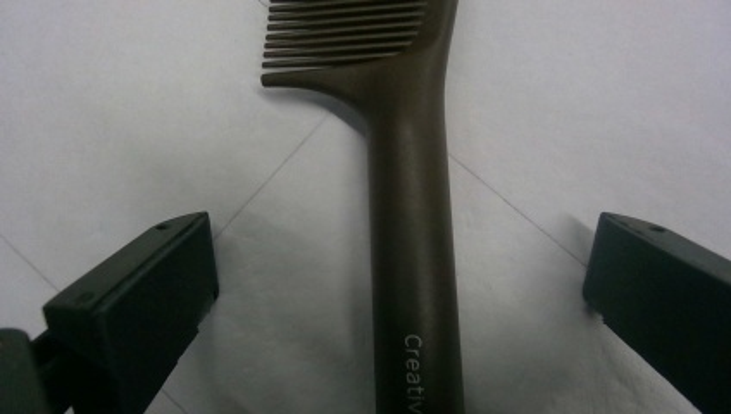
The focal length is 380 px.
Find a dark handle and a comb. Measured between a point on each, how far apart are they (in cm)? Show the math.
Dark handle: pixel (414, 287), depth ≈ 7.7 cm
Comb: pixel (359, 50), depth ≈ 9.3 cm
Offset in the image plane ≈ 5.6 cm
Depth offset = 9.3 − 7.7 = 1.6 cm
Distance = √(offset in the image plane² + depth offset²) = √(5.6² + 1.6²) = 5.8 cm
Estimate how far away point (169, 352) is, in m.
0.067
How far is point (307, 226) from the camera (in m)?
0.097
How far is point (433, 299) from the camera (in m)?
0.077
